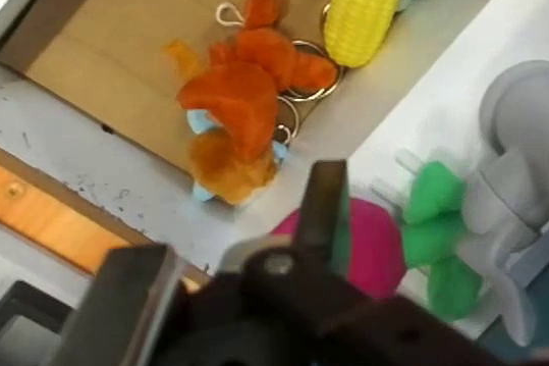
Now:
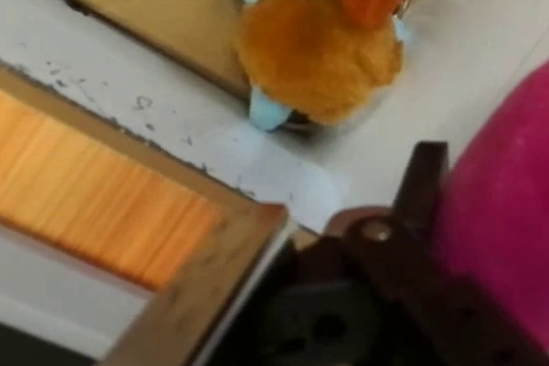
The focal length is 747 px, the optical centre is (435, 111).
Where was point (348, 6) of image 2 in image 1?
[236, 150]
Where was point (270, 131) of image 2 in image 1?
[204, 201]
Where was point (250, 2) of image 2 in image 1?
[195, 134]
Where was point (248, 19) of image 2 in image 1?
[190, 146]
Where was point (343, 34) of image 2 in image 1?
[236, 161]
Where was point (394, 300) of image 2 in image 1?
on the gripper
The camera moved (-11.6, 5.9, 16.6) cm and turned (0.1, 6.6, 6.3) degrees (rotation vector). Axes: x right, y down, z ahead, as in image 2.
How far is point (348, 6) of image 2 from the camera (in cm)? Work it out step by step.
In image 1: (236, 150)
Lens distortion: small
With the camera's turn undone = (236, 150) rotated by (-0.1, -6.6, -6.3) degrees = (147, 180)
Shift in x = 147 − 348 = -201 px
Pixels from centre = 147 − 435 = -288 px
Depth = (focal length × move right − pixels from centre × move ahead) ÷ shift = (747 × (-11.6) − (-288) × 16.6) ÷ (-201) = (-8665.2 − (-4780.8)) ÷ (-201) = -3884.4 ÷ (-201) = 19.3 cm
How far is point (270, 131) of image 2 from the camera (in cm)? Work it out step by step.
In image 1: (204, 201)
Lens distortion: small
With the camera's turn undone = (204, 201) rotated by (-0.1, -6.6, -6.3) degrees = (118, 237)
Shift in x = 118 − 270 = -152 px
Pixels from centre = 118 − 435 = -317 px
Depth = (focal length × move right − pixels from centre × move ahead) ÷ shift = (747 × (-11.6) − (-317) × 16.6) ÷ (-152) = (-8665.2 − (-5262.2)) ÷ (-152) = -3403 ÷ (-152) = 22.4 cm
